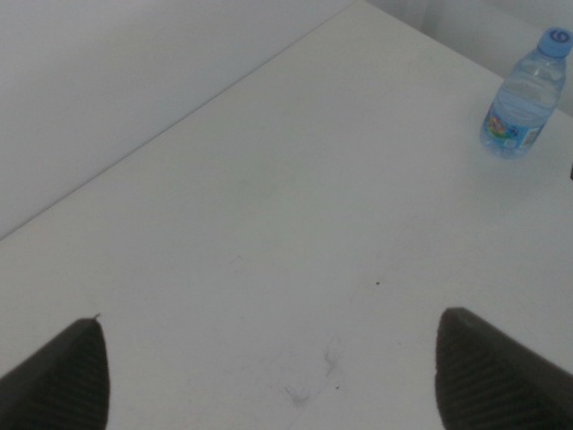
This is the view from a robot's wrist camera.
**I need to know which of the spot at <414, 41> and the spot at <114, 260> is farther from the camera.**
the spot at <414, 41>

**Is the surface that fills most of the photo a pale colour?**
Yes, it's pale.

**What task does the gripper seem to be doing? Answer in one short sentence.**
It may be about to reach for the water bottle, but its open jaws aren't holding anything yet.

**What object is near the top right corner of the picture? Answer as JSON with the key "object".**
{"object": "plastic water bottle"}

